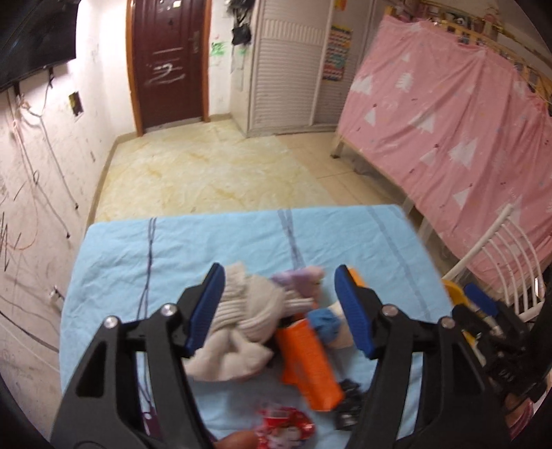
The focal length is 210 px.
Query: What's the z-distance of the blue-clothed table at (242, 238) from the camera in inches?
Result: 11.3 inches
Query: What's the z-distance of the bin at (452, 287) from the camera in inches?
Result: 15.3 inches
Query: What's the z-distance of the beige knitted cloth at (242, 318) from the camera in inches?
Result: 6.0 inches
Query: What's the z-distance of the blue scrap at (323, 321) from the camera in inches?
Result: 6.5 inches
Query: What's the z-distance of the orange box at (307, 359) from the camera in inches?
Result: 5.8 inches
